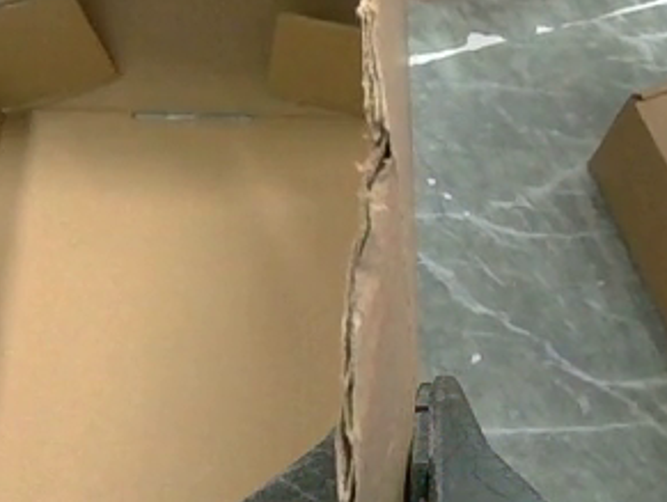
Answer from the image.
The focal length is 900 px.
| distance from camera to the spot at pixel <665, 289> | 41.2 centimetres |
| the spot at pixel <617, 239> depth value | 44.0 centimetres |
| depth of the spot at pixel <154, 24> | 41.2 centimetres |
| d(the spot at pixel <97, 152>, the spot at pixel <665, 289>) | 27.3 centimetres |
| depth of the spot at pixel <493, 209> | 44.4 centimetres |
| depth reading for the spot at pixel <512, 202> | 44.6 centimetres |
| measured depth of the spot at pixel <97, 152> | 43.4 centimetres |
